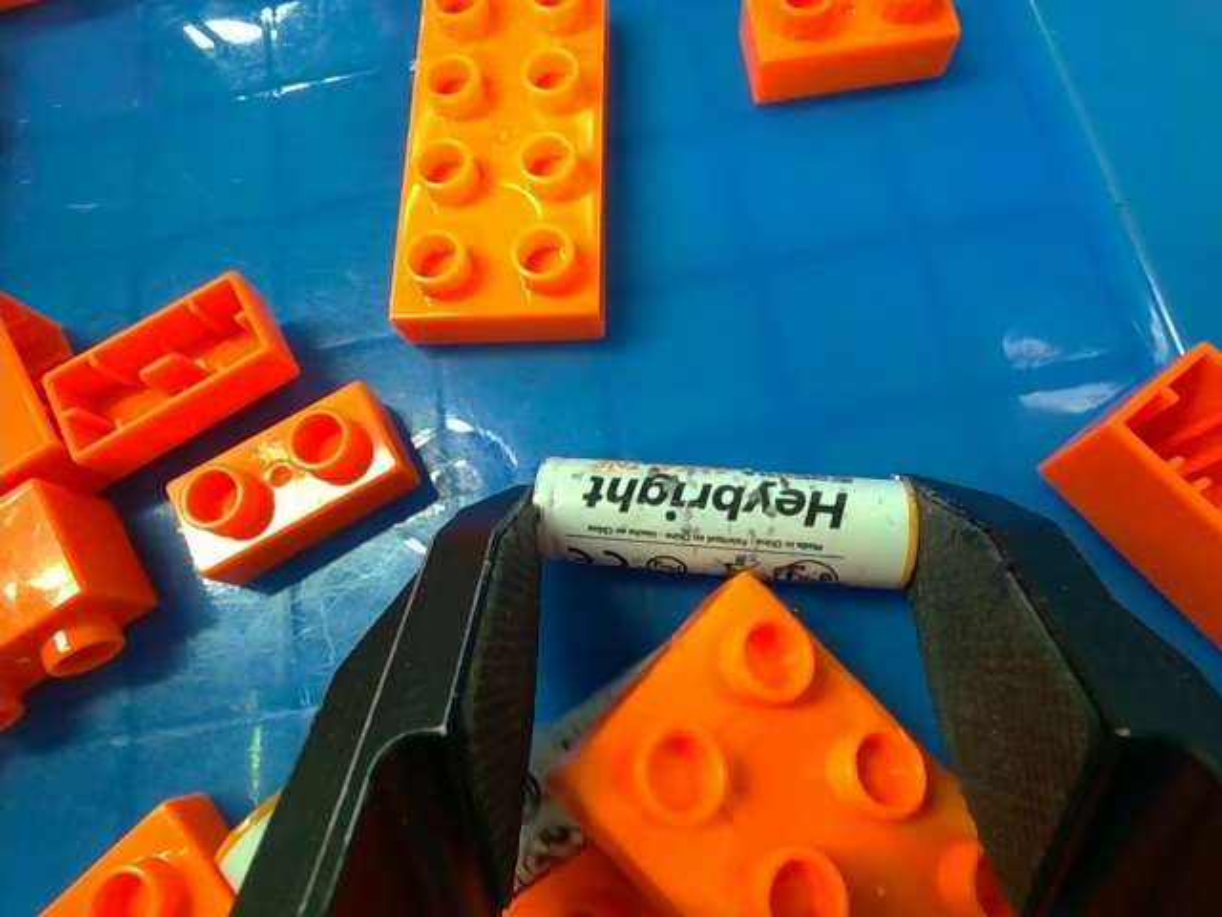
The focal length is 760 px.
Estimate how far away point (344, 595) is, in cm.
10.7
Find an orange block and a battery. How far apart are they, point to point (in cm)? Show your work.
Orange block: at (762, 736), depth ≈ 8.4 cm
Battery: at (724, 528), depth ≈ 9.8 cm
Gap across the image ≈ 2.2 cm
Depth gap = 9.8 − 8.4 = 1.4 cm
Total distance = √(gap across the image² + depth gap²) = √(2.2² + 1.4²) = 2.6 cm
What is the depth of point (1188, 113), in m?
0.122
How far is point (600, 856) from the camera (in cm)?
8.6
